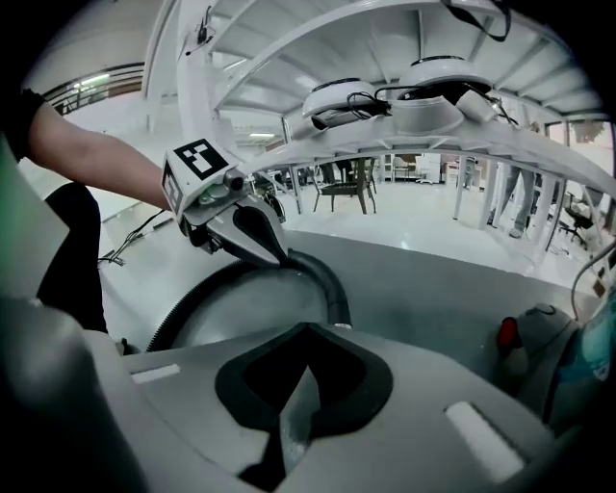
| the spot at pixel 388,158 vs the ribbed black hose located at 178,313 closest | ribbed black hose located at 178,313 |
